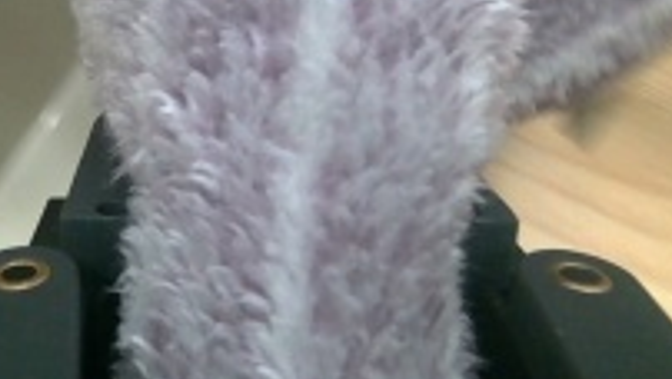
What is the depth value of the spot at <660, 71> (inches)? 7.6 inches.
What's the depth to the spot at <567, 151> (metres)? 0.177 metres.
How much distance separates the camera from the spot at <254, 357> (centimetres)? 6.7 centimetres.
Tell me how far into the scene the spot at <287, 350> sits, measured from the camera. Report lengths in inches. 2.6 inches.
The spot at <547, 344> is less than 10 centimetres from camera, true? Yes.
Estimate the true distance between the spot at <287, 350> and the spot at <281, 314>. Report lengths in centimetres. 0.3 centimetres.
